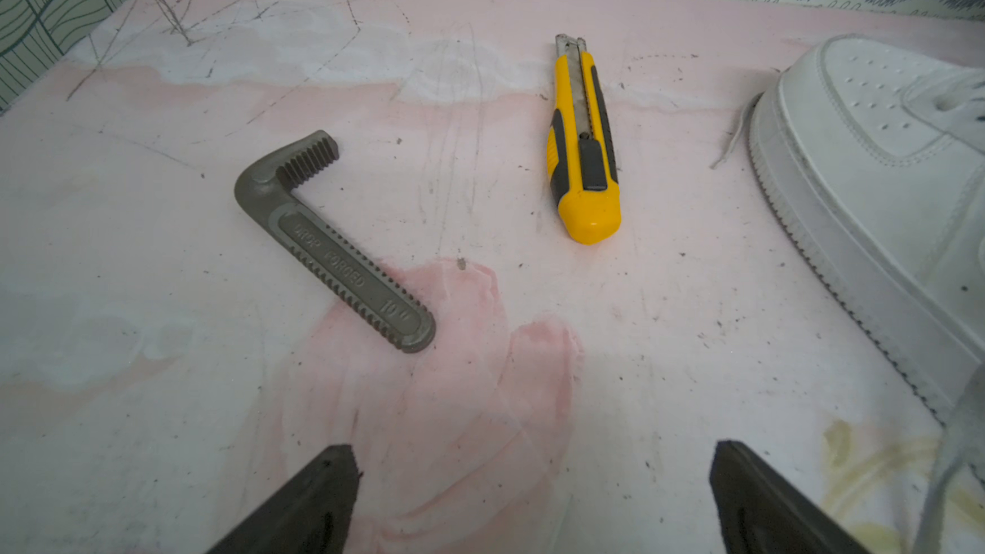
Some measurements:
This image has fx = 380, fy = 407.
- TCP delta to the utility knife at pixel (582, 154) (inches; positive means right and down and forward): +1, -2, +5
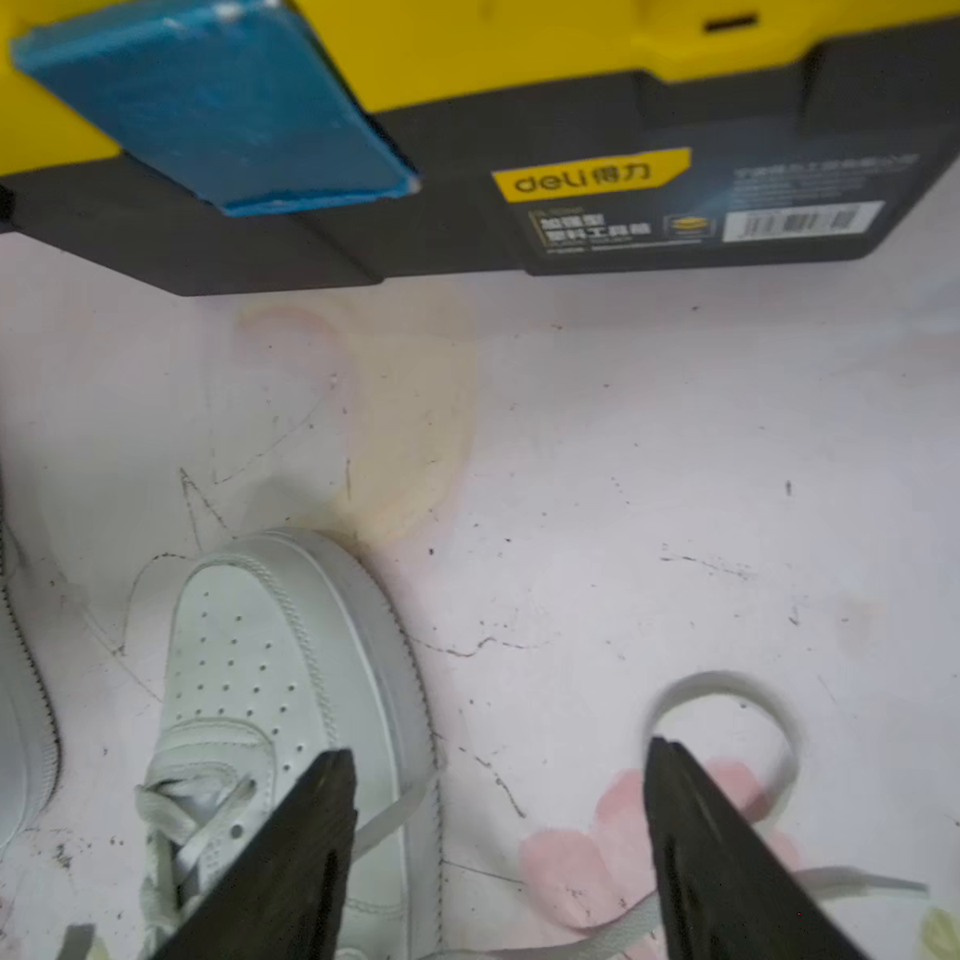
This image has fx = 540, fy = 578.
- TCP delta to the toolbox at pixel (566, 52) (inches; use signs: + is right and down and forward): +0, -4, +2
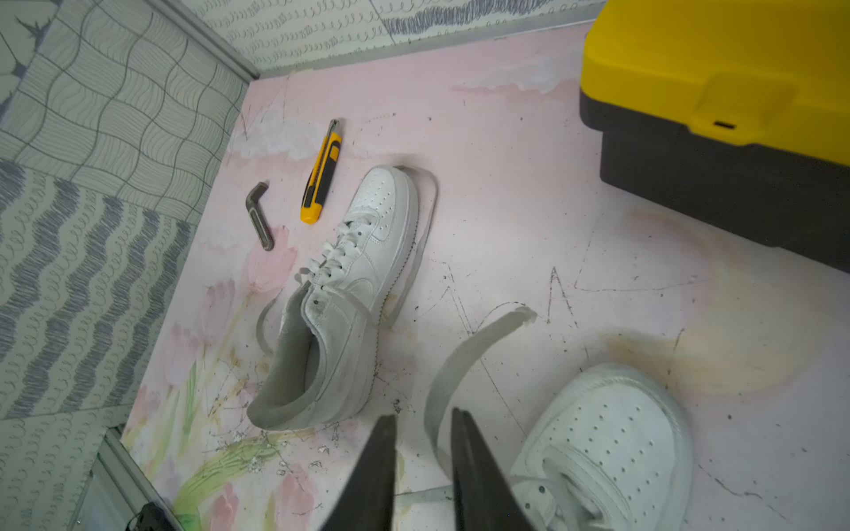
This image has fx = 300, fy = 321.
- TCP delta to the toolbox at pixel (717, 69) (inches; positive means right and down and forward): +5, -4, +3
